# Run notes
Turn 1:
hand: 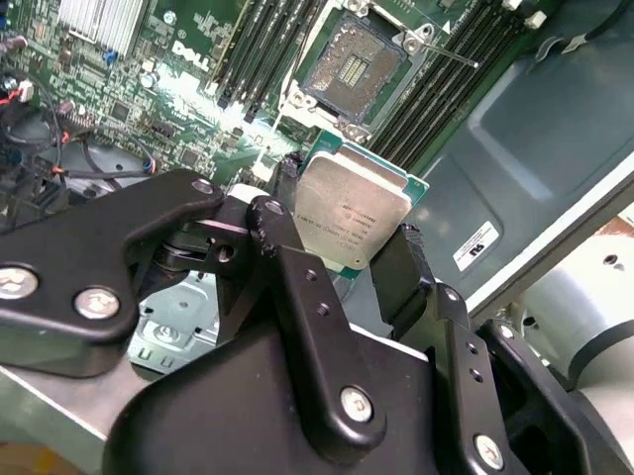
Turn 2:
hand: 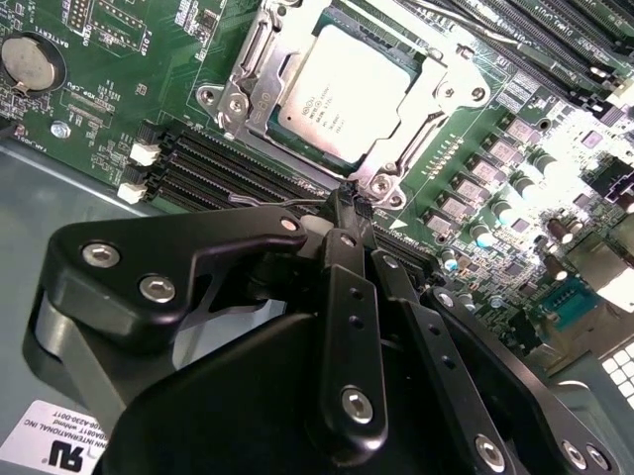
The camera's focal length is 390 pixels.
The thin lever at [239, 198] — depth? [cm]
~18.3 centimeters
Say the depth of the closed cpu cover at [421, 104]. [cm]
~15.3 centimeters
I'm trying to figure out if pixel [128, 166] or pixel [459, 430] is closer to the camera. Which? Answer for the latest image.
pixel [459, 430]
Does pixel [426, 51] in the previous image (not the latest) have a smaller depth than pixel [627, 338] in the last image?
nope
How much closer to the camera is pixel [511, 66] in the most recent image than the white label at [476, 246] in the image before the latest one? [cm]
7.3 centimeters
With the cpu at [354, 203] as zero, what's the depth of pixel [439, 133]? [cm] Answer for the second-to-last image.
~15.1 centimeters
